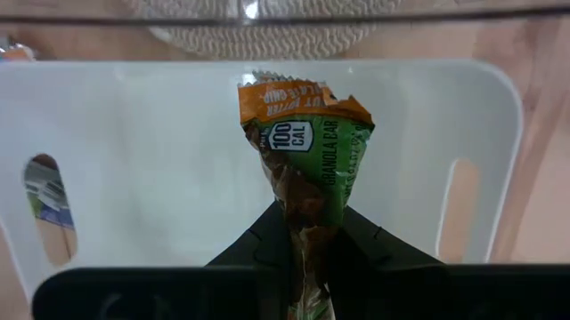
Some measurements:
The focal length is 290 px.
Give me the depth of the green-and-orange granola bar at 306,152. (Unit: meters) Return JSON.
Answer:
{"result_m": 0.070}
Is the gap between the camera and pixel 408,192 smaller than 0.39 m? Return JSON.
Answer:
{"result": true}
